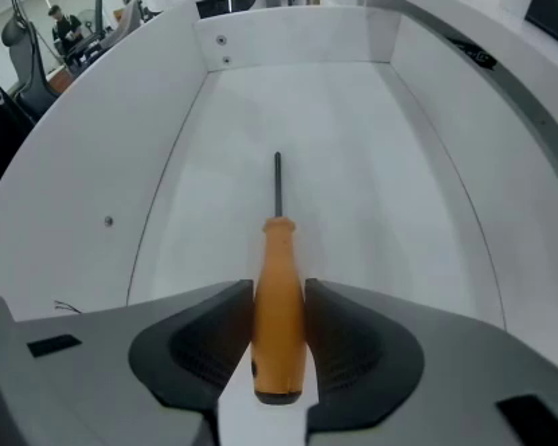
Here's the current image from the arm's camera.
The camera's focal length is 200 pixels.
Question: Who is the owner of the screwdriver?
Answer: The photo cannot show that.

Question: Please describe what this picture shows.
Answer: A gripper with black fingertips is holding a screwdriver with an orange handle above a white, open, box-like compartment.

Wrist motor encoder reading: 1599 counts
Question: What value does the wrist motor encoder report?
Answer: The wrist motor encoder reports 1599 counts.

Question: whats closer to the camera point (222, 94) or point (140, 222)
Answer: Should be point (140, 222).

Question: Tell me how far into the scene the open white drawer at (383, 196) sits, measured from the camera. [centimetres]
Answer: Roughly 14.6 centimetres from the viewpoint.

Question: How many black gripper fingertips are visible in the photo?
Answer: Two black gripper fingertips are visible.

